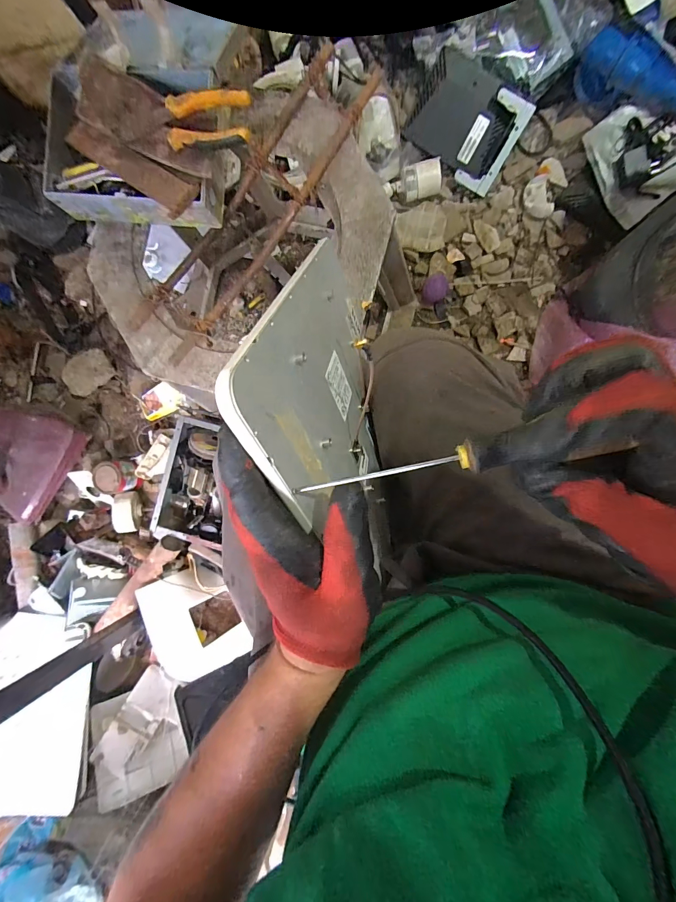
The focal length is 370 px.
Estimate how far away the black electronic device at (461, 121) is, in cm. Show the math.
Endpoints: (511, 88), (455, 181)
True size ~ 21.6 cm
Apparent size = sqrt((511 - 455)**2 + (181 - 88)**2) = 109 px
Distance from the camera = focal length * true size / apparent size = 370 * 21.6 / 109 = 73.3 cm
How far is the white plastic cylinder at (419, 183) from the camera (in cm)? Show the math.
Endpoints: (422, 160), (422, 200)
True size ~ 8.4 cm
Apparent size = 200 - 160 = 40 px
Distance from the camera = focal length * true size / apparent size = 370 * 8.4 / 40 = 77.7 cm
